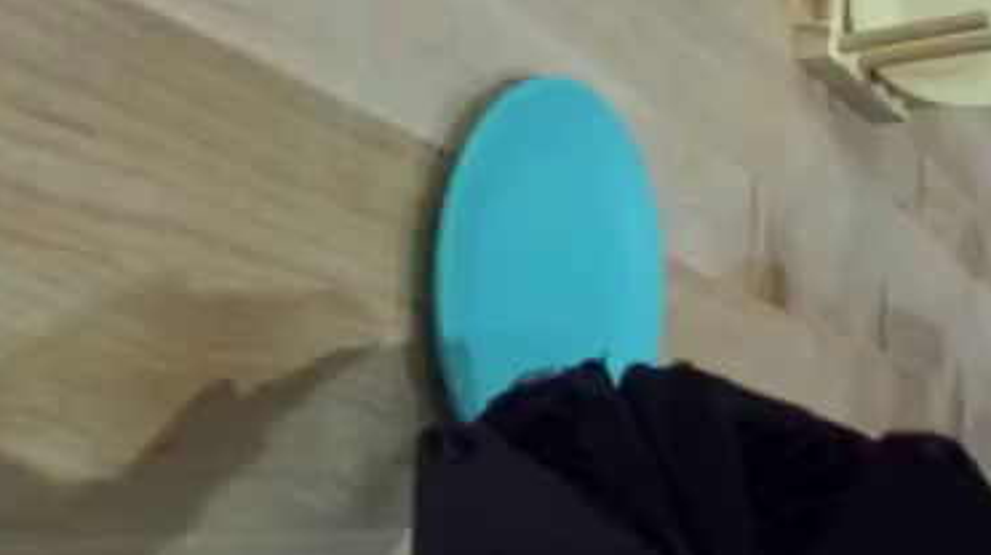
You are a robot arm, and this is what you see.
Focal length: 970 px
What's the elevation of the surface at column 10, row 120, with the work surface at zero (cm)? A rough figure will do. 0 centimeters
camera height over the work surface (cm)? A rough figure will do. 14 centimeters
